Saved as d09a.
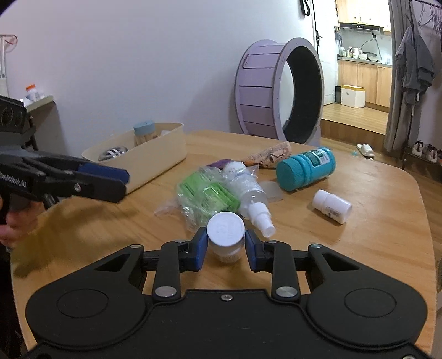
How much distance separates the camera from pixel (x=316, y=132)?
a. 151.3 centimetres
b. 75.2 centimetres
a.

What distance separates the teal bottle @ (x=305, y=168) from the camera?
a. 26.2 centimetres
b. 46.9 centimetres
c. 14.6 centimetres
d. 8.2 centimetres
a.

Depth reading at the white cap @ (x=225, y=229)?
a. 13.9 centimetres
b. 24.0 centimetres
a.

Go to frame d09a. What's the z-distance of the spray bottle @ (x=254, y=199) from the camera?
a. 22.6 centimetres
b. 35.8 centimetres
a.

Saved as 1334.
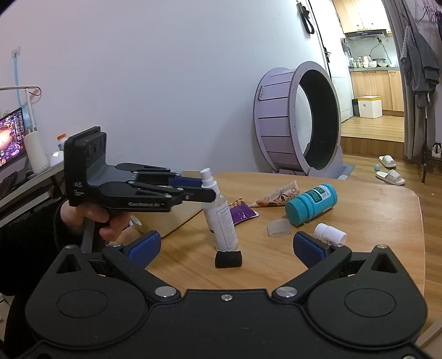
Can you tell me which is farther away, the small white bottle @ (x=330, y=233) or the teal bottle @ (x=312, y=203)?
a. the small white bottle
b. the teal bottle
b.

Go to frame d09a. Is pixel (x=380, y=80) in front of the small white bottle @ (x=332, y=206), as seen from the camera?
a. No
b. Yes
a.

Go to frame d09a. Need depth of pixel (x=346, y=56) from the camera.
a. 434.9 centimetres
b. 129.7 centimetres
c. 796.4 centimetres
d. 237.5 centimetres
d.

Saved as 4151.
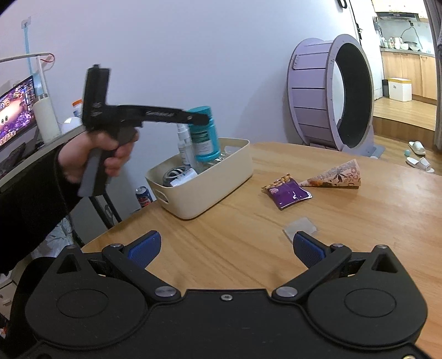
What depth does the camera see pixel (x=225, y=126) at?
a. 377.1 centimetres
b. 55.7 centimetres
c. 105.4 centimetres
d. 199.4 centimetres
c.

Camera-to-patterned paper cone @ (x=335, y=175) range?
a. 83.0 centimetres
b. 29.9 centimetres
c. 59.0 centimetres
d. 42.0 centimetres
b.

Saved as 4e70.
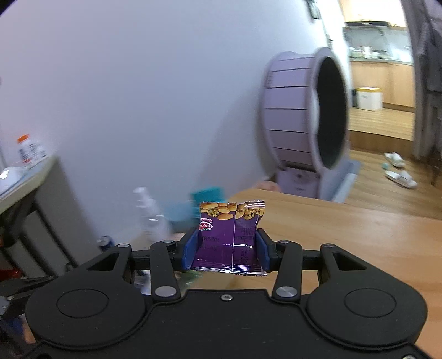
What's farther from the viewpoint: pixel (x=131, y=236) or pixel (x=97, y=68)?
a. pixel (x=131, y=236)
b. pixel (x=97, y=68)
a.

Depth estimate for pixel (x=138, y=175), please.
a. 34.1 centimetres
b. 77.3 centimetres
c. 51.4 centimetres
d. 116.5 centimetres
b.

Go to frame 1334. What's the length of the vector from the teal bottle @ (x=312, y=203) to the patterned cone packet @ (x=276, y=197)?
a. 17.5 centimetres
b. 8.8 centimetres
b.

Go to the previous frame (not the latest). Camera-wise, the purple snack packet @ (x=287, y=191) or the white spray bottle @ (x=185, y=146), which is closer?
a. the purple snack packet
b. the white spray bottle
a.

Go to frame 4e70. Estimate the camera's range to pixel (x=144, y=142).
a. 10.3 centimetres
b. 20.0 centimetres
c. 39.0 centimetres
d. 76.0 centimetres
d.

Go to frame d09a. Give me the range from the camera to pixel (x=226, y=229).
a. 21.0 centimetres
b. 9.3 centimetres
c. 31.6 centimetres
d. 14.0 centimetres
d.

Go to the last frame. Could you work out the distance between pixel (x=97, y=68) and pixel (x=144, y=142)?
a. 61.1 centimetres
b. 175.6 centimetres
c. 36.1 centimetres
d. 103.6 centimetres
c.

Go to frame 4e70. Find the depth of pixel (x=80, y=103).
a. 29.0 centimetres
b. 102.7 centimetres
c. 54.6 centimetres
c.

